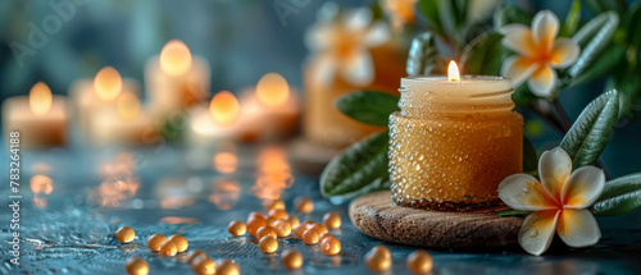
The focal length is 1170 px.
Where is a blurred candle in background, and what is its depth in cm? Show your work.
Position in the image: (176, 79)
Edges: (163, 118), (186, 45)
Apparent span = sqrt((186 - 163)^2 + (118 - 45)^2) = 77 px
Physical span ≈ 7.7 cm
Distance = focal length * physical span / apparent span = 1170 * 7.7 / 77 = 117.0 cm
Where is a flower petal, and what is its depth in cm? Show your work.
Position in the image: (524, 193)
Edges: (499, 184), (555, 206)
Apparent span = sqrt((555 - 499)^2 + (206 - 184)^2) = 60 px
Physical span ≈ 3.3 cm
Distance = focal length * physical span / apparent span = 1170 * 3.3 / 60 = 64.3 cm
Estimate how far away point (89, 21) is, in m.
1.248
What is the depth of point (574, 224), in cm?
62.7
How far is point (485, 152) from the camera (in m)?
0.656
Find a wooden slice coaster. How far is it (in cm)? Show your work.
Position in the image: (431, 225)
Edges: (350, 214), (517, 235)
Apparent span = sqrt((517 - 350)^2 + (235 - 214)^2) = 168 px
Physical span ≈ 9.3 cm
Distance = focal length * physical span / apparent span = 1170 * 9.3 / 168 = 64.8 cm
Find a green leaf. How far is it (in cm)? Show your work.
Position in the image: (591, 129)
Edges: (573, 168), (616, 90)
Apparent span = sqrt((616 - 573)^2 + (168 - 90)^2) = 89 px
Physical span ≈ 4.9 cm
Distance = focal length * physical span / apparent span = 1170 * 4.9 / 89 = 64.4 cm
